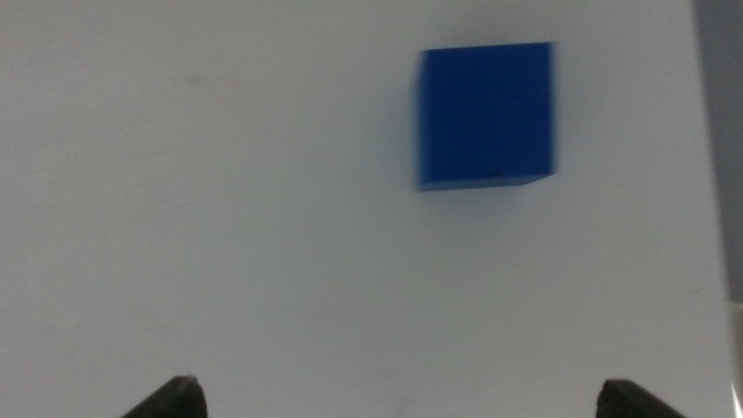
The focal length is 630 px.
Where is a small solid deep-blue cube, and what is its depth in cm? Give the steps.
Location: (484, 85)
Edge pixels: (483, 46), (487, 184)
Size in pixels = sqrt((487 - 483)^2 + (184 - 46)^2) = 138 px
Physical size: about 5.2 cm
Depth = focal length * physical size / size in pixels = 630 * 5.2 / 138 = 23.7 cm
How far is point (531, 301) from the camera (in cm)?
29.1
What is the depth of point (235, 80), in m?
0.295
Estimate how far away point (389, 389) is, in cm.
29.3
